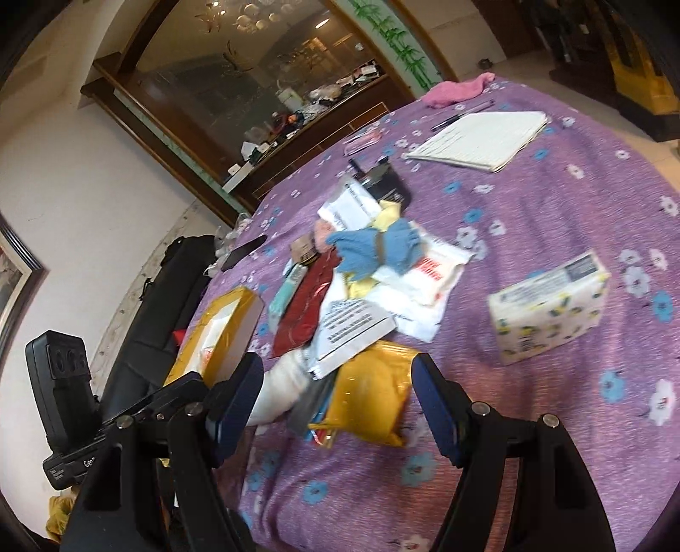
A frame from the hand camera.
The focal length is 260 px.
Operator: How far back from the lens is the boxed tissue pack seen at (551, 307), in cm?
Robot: 9.4 centimetres
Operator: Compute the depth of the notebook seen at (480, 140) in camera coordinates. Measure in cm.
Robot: 28.9 centimetres
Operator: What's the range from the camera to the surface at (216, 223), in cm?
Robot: 191.5 centimetres
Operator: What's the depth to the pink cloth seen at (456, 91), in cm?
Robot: 42.6 centimetres
